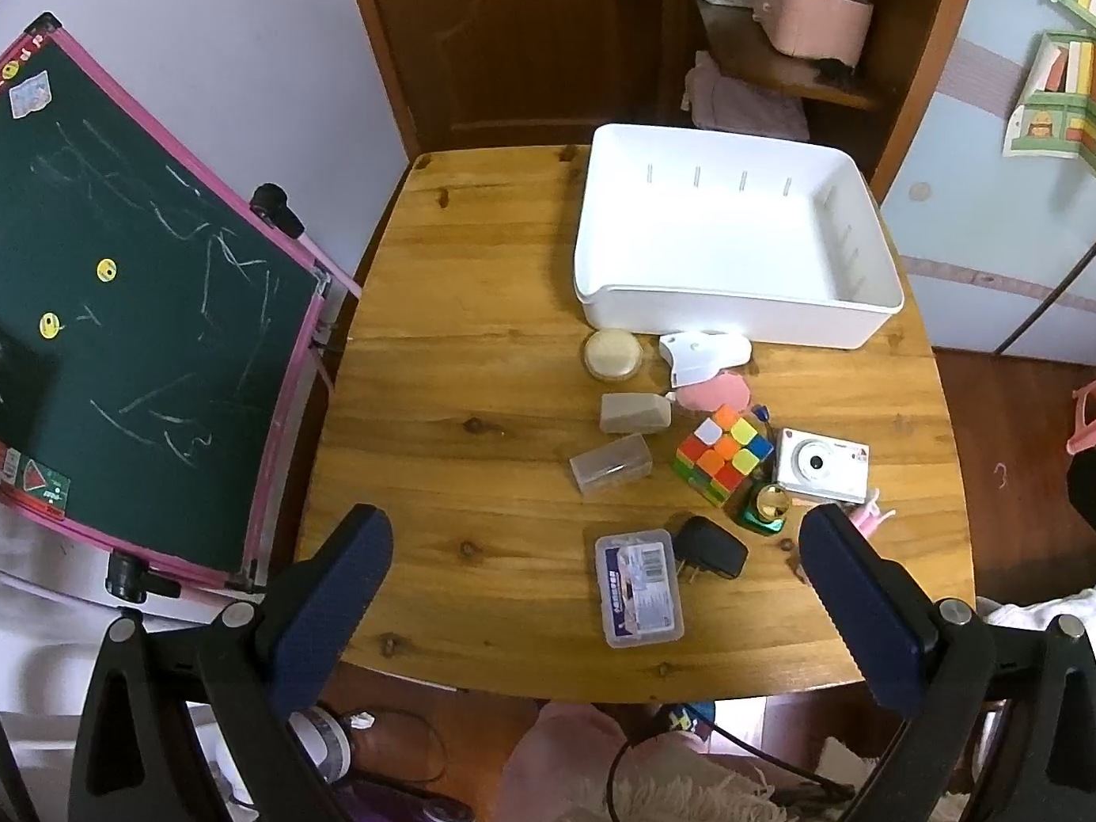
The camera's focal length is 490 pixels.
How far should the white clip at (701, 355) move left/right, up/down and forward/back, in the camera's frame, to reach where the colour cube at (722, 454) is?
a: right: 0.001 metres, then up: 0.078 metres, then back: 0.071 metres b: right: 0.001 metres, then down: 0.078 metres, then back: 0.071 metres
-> b
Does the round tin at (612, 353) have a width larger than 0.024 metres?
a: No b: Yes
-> b
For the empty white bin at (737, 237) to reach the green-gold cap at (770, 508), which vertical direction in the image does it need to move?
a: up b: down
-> b
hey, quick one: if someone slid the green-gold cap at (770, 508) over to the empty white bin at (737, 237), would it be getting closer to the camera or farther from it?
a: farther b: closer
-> a
